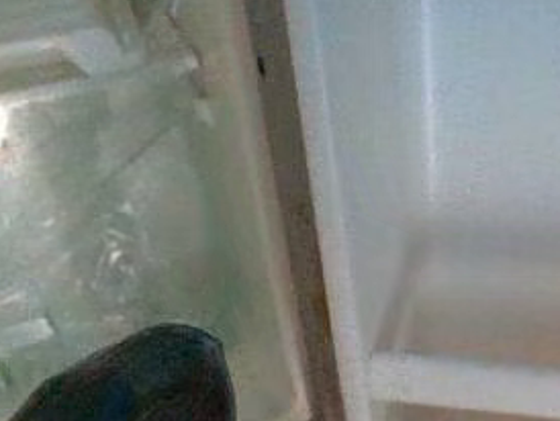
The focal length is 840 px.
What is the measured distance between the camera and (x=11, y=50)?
1.594 feet

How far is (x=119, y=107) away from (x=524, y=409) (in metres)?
0.299

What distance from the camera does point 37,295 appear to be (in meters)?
0.567

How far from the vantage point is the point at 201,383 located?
0.093 meters

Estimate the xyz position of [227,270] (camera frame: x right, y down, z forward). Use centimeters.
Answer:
(-3.5, 4.3, 59.2)

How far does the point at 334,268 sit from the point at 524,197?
10.8 cm

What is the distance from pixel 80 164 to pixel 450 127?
0.248 metres

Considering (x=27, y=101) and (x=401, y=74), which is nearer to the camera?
(x=401, y=74)

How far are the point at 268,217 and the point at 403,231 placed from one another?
10.7cm

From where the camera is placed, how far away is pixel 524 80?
1.168ft

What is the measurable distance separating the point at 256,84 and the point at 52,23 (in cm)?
14.9

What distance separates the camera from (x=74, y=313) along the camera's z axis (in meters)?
0.580

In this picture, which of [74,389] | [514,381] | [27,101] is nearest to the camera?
[74,389]

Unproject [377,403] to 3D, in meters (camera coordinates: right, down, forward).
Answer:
(0.044, 0.088, 0.372)

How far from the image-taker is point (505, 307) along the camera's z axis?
40.9 cm

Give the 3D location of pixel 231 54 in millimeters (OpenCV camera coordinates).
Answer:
(-22, -75, 429)

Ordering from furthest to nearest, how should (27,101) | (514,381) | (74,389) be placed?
(27,101) → (514,381) → (74,389)

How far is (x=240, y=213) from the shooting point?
534 mm

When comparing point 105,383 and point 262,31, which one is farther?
point 262,31

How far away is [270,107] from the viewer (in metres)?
0.414

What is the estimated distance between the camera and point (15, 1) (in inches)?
21.73

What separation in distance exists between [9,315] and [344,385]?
283 mm
